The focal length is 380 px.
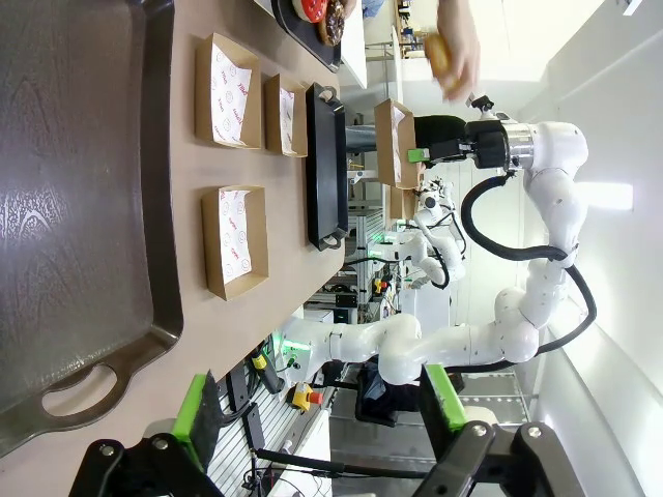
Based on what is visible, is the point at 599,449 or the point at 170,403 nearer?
the point at 170,403

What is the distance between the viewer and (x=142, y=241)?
34.7cm

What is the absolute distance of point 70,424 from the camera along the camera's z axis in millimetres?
217

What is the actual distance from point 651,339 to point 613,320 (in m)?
0.523

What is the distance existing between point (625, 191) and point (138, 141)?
293.1 centimetres

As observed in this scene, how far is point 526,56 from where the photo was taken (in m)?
3.246

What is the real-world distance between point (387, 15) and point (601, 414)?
4.308 meters

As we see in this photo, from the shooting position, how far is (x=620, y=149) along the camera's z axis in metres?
2.092

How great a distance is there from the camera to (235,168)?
1.722 ft

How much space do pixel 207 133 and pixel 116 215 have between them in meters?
0.175

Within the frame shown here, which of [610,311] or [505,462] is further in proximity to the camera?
[610,311]

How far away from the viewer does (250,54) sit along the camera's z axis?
49.2 cm

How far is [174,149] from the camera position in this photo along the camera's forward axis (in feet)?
1.287

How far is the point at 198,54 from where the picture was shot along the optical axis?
40.8cm

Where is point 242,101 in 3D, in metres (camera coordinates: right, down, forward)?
(-0.133, -0.228, 0.524)

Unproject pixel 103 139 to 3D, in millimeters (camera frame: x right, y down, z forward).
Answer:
(-205, -103, 283)

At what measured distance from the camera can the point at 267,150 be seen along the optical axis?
2.067ft

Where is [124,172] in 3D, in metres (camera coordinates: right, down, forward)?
(-0.196, -0.077, 0.315)

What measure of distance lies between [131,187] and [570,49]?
12.376ft

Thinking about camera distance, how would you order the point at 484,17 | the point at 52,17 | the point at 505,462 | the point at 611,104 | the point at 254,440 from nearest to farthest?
the point at 505,462 < the point at 52,17 < the point at 254,440 < the point at 611,104 < the point at 484,17

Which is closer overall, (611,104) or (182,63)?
(182,63)

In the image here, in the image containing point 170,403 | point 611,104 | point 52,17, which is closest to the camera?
point 52,17

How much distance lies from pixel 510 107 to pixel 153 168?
459.6 centimetres
